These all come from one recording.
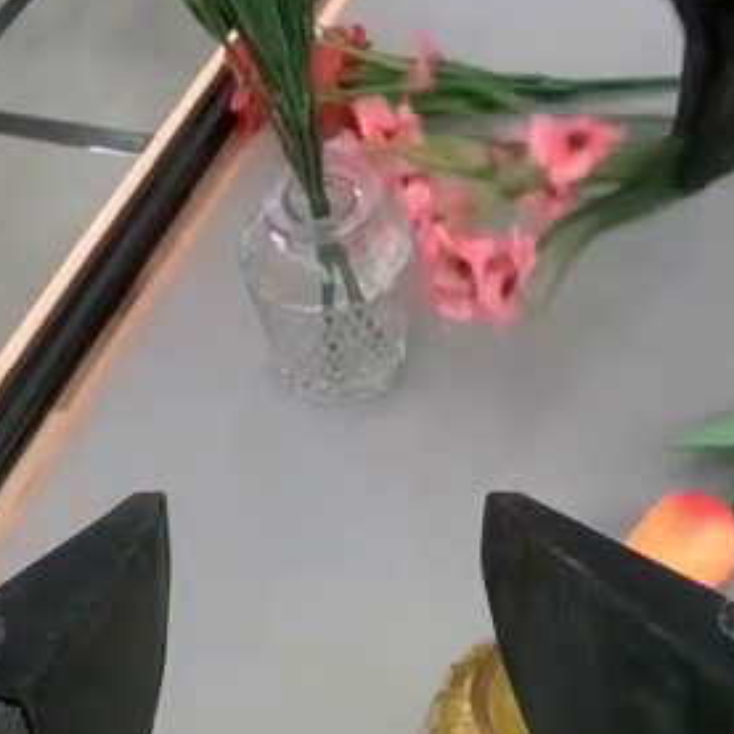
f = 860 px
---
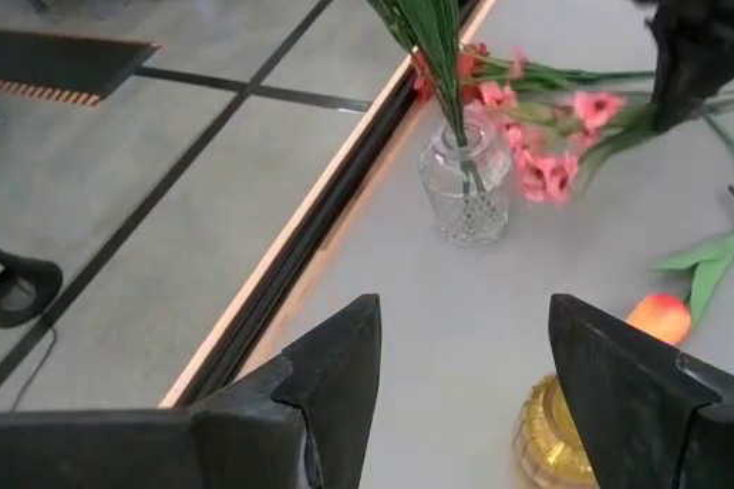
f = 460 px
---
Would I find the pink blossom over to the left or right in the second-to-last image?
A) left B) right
B
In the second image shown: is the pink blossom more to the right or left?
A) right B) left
A
